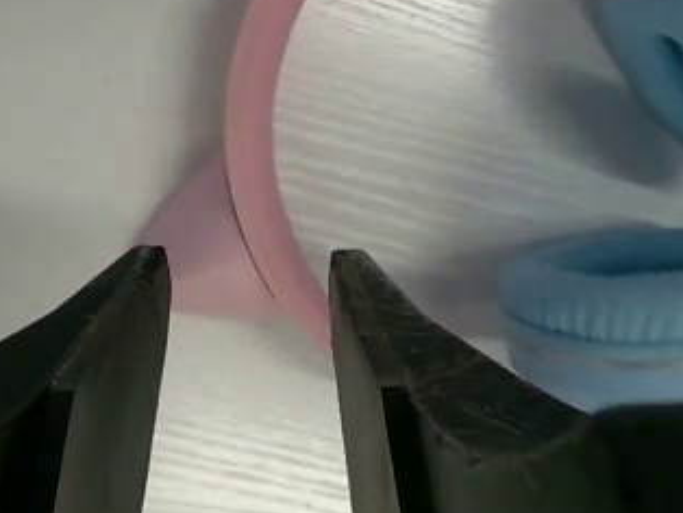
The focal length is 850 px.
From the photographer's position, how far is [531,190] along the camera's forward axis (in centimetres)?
27.0

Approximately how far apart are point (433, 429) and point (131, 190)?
181mm

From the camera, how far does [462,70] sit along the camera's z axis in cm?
25.4

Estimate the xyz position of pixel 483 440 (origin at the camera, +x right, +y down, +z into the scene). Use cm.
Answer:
(1.1, 1.4, 7.0)

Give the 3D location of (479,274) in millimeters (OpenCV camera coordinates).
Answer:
(43, 5, 273)

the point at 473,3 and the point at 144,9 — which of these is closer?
the point at 144,9

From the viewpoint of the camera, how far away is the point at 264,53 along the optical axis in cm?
21.4

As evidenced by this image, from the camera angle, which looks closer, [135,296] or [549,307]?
[135,296]

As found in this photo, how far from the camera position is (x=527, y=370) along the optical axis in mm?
234

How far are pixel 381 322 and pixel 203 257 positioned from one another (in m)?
0.146

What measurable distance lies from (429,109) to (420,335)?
16.2cm

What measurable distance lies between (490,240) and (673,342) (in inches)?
2.85

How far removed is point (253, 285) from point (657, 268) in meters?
0.112

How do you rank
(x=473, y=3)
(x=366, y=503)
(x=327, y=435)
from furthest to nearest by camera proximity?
1. (x=327, y=435)
2. (x=473, y=3)
3. (x=366, y=503)

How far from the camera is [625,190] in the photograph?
0.279m

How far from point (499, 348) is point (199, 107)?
4.86 inches

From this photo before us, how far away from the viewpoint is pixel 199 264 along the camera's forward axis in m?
0.247

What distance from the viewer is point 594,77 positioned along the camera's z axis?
0.875ft

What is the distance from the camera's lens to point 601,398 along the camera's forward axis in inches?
8.71

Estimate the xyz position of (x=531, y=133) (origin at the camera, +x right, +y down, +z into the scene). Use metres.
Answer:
(0.059, -0.038, 0.266)

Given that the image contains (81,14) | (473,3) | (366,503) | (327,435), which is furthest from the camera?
(327,435)

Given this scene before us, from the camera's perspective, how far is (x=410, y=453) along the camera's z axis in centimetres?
7.0
